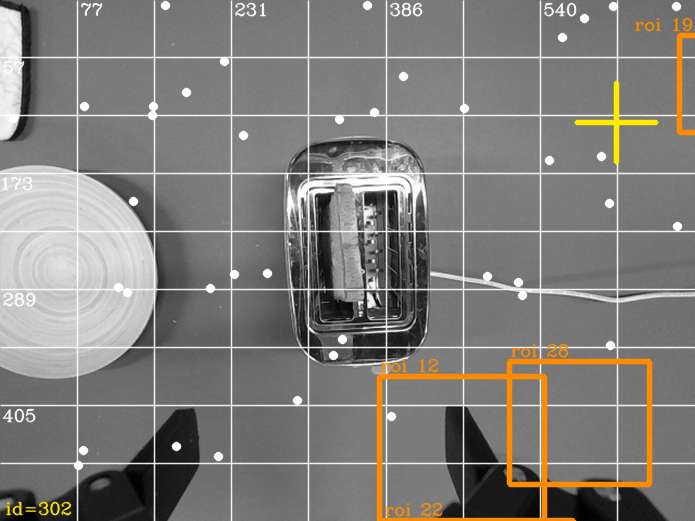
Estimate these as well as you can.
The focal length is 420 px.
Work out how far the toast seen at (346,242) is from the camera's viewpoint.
0.403 metres
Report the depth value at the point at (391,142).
0.448 metres
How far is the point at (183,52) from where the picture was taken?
0.592 metres
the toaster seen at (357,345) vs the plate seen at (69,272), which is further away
The plate
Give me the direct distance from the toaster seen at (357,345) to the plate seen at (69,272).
0.454 metres
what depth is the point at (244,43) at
0.593 metres
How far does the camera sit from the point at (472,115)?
0.615 metres
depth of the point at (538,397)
0.672 metres
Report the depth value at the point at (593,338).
0.662 metres
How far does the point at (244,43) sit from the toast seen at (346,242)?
0.377 metres
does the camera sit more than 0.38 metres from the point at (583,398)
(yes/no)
Yes
